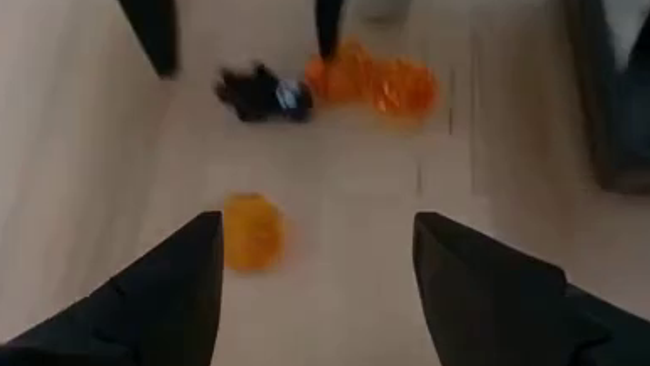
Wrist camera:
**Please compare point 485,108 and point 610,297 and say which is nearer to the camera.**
point 610,297

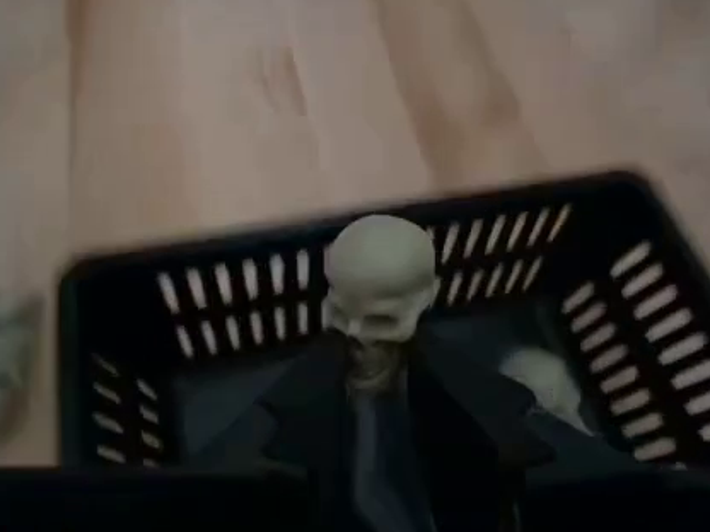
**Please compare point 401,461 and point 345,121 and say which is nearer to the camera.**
point 401,461

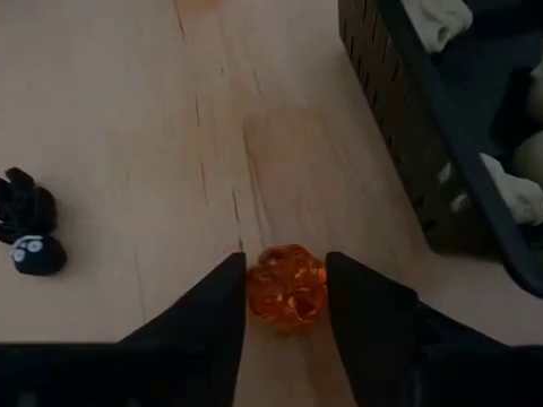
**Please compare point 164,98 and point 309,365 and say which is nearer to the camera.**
point 309,365

